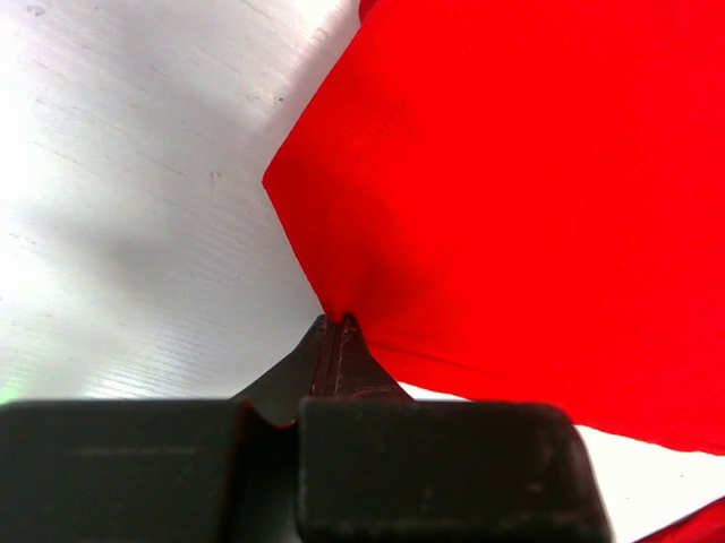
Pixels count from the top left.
Figure out whether the spot at column 51, row 389 or the spot at column 675, row 37 is nearer the camera.
Answer: spot at column 675, row 37
The spot at column 220, row 296 is how far from the camera, in cm?
Answer: 14.1
What is the depth value of the spot at column 26, row 68, in cm?
Answer: 9.6
How far are the spot at column 562, row 175 and the spot at column 220, row 296 from each other, in cm?
Answer: 11.0
What's the depth to the spot at column 135, row 335, in cm?
Answer: 14.7
